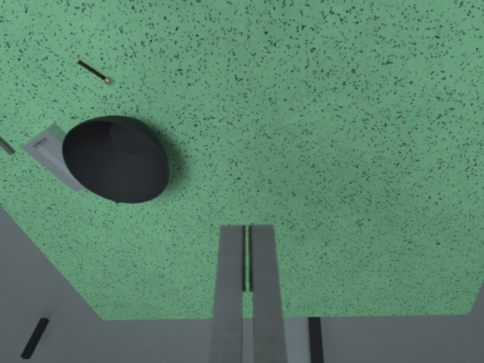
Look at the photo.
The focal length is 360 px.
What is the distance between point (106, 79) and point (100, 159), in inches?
approximately 5 inches
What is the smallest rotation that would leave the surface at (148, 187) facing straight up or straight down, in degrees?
approximately 65°
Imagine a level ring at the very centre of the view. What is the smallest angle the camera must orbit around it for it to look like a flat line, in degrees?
approximately 48°
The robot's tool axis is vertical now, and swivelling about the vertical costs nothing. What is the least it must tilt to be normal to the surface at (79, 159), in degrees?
approximately 65°
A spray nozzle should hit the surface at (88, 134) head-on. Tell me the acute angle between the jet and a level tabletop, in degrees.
approximately 31°
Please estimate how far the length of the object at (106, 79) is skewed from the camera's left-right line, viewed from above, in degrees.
approximately 38°
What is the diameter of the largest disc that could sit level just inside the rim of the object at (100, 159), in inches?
approximately 5 inches
